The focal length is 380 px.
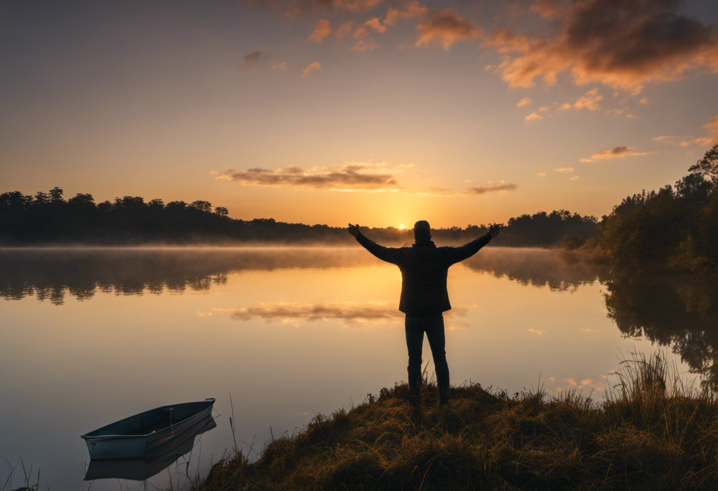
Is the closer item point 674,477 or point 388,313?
point 674,477

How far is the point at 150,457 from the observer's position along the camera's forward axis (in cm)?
722

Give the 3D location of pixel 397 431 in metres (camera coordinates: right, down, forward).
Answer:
(0.60, 2.90, 5.96)

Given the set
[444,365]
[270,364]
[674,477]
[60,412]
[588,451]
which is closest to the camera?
[674,477]

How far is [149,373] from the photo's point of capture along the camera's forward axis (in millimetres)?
12758

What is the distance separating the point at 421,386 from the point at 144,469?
17.5 ft

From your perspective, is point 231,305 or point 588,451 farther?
point 231,305

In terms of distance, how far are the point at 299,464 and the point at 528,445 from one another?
10.6 ft

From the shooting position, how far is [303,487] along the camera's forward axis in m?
4.68

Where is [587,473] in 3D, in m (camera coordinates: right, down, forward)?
(2.79, 2.78, 4.68)

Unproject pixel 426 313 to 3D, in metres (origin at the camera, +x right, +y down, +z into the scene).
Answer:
(1.09, 1.10, 6.16)

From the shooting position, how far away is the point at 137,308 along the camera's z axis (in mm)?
23766

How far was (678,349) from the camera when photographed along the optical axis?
1319 centimetres

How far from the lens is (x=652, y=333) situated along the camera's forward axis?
1549 cm

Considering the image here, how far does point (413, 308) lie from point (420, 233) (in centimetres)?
123

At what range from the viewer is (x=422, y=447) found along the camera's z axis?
16.4 ft

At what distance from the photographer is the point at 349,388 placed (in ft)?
34.9

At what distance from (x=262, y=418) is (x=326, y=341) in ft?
22.2

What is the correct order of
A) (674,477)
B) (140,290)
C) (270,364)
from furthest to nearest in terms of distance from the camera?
1. (140,290)
2. (270,364)
3. (674,477)

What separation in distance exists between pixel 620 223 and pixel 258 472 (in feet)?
179

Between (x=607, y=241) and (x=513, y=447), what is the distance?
59.2 m

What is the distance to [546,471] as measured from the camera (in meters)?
4.67
